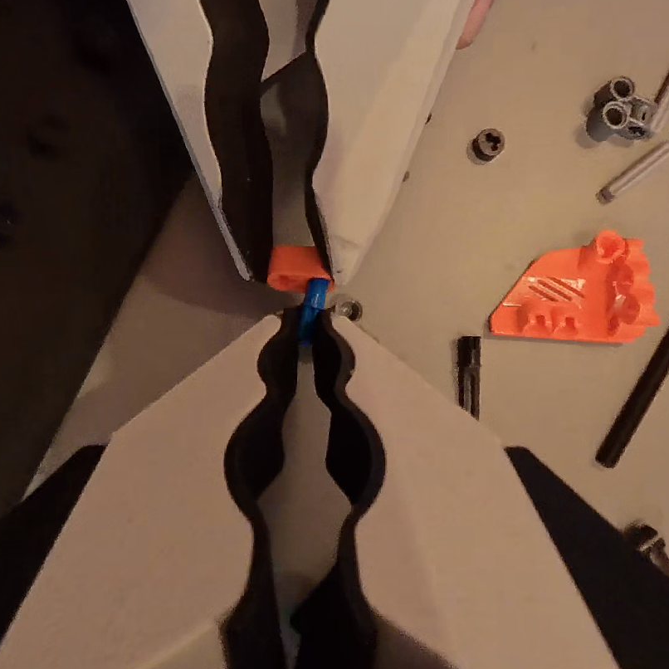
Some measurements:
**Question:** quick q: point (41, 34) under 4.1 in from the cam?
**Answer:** No.

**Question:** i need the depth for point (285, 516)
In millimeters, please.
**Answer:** Somewhere near 160 mm.

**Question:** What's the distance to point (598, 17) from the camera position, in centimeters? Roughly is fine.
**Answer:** Roughly 19 cm.

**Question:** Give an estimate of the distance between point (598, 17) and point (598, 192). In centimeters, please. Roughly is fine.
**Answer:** Just about 5 cm.

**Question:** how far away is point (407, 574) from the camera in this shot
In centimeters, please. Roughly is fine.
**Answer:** 7 cm from the camera.

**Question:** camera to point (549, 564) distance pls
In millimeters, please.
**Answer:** Around 76 mm.

